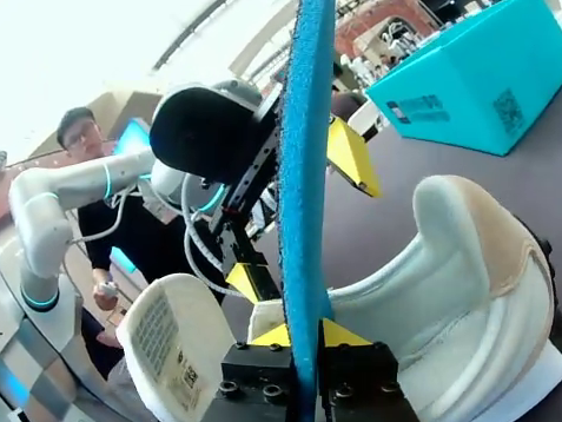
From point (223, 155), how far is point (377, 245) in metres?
0.215

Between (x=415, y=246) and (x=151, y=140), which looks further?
(x=151, y=140)

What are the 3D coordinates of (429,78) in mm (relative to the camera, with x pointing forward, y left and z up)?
(230, -172, 166)

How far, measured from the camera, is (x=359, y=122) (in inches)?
61.75

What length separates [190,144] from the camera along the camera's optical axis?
17.3 cm

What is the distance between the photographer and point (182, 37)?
5.502 metres

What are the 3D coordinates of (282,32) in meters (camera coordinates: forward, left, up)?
(6.243, 0.150, 5.539)

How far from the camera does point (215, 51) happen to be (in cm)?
629.8

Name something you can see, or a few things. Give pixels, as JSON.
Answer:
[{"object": "shoe", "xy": [470, 292]}, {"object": "insole", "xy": [303, 116]}]

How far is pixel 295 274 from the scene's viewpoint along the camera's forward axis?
0.199 ft

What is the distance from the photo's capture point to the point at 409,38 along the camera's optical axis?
13.594 ft

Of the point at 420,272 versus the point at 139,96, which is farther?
the point at 139,96

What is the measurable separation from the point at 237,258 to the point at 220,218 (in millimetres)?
45

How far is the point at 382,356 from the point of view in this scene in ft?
0.222

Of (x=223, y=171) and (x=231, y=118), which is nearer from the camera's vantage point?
(x=231, y=118)

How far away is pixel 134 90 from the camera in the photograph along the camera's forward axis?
4928mm

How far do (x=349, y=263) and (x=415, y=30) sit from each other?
271.02 inches

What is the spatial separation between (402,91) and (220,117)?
1.015 ft
